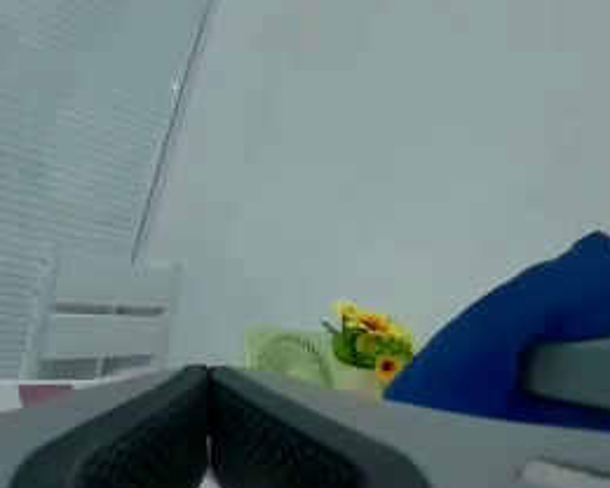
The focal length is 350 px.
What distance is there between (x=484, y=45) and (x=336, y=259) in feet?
1.75

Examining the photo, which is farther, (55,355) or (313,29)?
(313,29)

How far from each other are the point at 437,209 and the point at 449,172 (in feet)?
0.24

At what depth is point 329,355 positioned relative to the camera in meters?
0.45

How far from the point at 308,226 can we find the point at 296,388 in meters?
0.74

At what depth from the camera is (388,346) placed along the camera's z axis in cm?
53.2

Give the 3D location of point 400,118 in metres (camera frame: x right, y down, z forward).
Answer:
(0.209, -0.259, 0.736)

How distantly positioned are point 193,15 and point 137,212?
1.767ft

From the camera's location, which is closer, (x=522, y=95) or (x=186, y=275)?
(x=522, y=95)

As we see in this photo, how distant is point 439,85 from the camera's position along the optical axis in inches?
27.18

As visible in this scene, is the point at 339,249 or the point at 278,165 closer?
the point at 339,249

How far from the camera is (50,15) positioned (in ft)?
1.65

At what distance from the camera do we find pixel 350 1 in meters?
0.84

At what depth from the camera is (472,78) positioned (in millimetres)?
654

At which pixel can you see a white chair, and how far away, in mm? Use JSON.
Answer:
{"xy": [106, 315], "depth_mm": 721}

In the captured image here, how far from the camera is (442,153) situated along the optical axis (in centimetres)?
67.8

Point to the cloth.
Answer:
(540, 320)

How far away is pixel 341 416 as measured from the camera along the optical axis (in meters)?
0.08

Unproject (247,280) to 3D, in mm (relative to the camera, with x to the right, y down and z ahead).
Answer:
(-147, 97, 922)
